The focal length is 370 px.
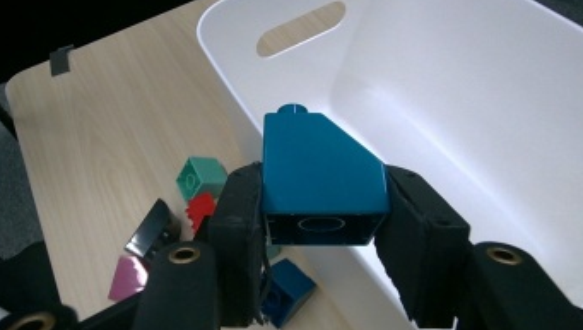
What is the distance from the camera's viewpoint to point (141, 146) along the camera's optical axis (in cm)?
36.9

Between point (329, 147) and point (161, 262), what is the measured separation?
50 millimetres

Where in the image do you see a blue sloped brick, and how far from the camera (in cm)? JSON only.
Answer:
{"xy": [320, 178], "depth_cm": 9.2}

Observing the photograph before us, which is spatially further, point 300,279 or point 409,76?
point 409,76

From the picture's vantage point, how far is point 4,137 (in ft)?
3.941

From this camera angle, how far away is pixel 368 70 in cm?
36.0

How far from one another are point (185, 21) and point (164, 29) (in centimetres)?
2.8

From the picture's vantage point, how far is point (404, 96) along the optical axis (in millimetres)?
357

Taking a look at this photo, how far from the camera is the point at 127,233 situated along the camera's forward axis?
317 mm

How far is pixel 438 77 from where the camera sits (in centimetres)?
31.4

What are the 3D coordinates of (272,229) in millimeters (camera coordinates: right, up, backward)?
(-5, -16, -93)

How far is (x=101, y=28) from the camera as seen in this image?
3.102ft

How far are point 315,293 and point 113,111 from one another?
284mm

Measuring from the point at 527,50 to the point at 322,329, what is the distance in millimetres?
233

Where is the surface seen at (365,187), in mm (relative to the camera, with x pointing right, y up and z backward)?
(18, -5, -90)

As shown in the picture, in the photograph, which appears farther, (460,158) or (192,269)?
(460,158)

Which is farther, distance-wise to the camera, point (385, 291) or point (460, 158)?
point (460, 158)

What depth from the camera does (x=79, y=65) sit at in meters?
0.441
